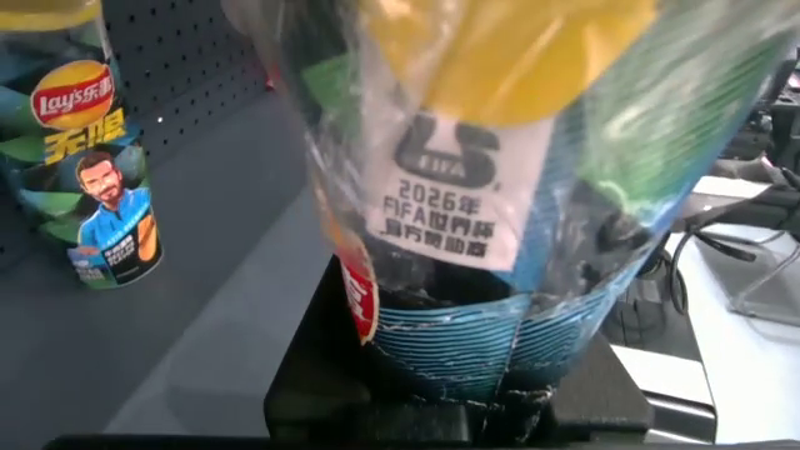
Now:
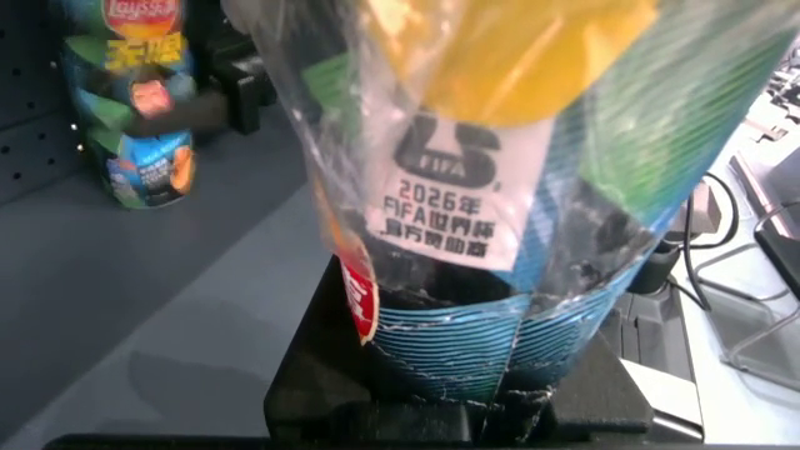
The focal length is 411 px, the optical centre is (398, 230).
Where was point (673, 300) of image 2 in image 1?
[670, 276]
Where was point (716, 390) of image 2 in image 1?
[725, 344]
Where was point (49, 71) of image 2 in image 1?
out of view
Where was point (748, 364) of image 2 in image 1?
[754, 309]
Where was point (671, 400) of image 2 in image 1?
[677, 382]
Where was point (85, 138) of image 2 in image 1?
[40, 235]
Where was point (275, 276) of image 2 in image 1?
[262, 333]
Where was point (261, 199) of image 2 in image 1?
[238, 250]
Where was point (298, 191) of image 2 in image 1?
[274, 234]
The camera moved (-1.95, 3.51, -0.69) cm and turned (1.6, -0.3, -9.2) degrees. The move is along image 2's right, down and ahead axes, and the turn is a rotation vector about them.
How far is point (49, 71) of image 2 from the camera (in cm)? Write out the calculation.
Same point in image 1: out of view, so can't triangulate
Depth by eye ≈ 29.0 cm
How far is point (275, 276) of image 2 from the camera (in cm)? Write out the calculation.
Same point in image 1: (262, 333)
Lens distortion: small
With the camera's turn undone = (262, 333) rotated by (-1.6, 0.3, 9.2) degrees = (248, 322)
Parallax in y = 322 − 276 = 46 px
Pixels from centre = 322 − 230 = 92 px
Depth = (focal length × move down − pixels from centre × move ahead) / parallax = (411 × 3.51 − 92 × (-0.69)) / 46 = (1442.61 − (-63.48)) / 46 = 1506.09 / 46 = 32.7 cm
